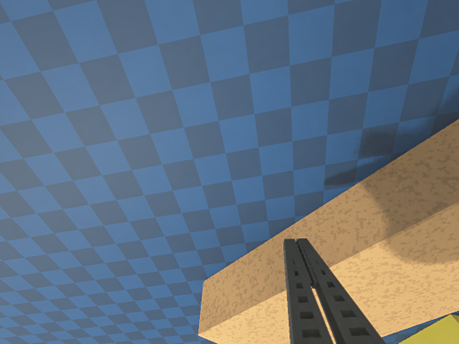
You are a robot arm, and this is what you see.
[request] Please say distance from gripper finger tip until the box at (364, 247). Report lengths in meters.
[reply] 0.039 m
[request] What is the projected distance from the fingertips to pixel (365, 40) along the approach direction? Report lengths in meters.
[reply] 0.040 m
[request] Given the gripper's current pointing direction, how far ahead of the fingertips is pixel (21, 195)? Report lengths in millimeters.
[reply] 42 mm
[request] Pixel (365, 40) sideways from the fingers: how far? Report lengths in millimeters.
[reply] right by 32 mm
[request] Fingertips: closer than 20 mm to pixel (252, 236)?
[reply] no
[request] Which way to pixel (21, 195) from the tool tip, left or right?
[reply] left
